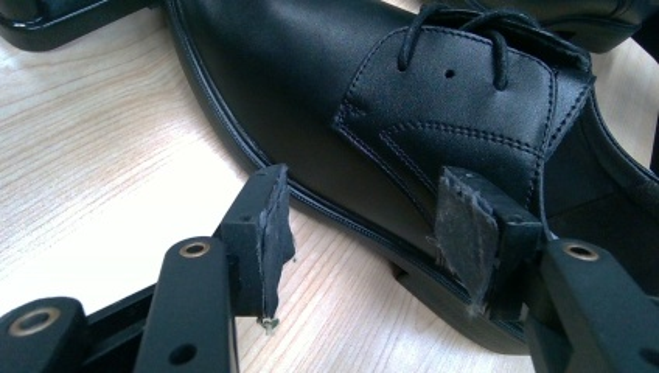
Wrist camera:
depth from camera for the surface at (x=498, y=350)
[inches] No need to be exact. 7 in
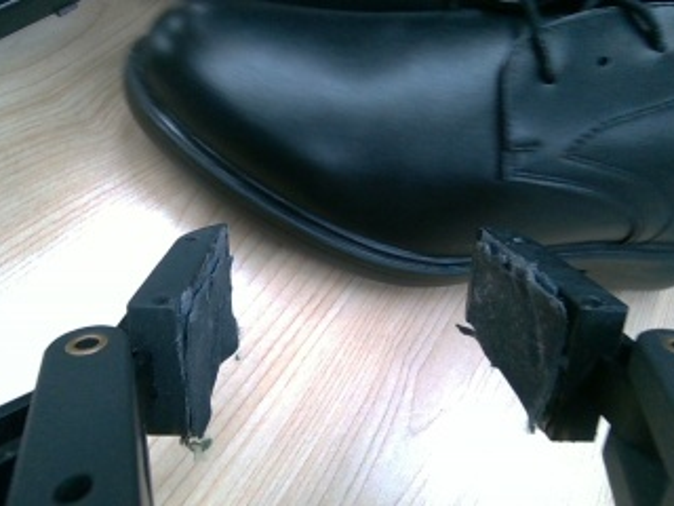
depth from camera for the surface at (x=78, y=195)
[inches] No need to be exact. 6 in
